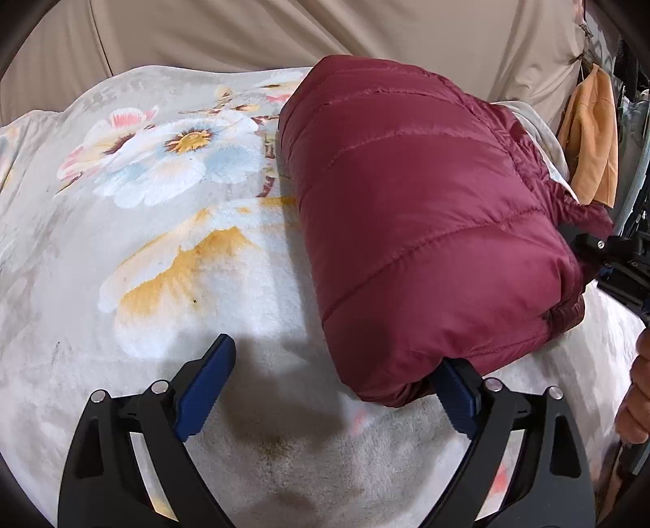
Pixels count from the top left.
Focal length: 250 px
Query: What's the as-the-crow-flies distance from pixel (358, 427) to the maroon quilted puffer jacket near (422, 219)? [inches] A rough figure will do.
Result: About 4 in apart.
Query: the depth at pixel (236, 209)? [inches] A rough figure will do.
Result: Somewhere near 7 in.
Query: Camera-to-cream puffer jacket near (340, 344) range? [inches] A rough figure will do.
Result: I can't tell, because I don't see any cream puffer jacket.
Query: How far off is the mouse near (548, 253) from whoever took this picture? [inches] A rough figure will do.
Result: I can't spot any mouse.
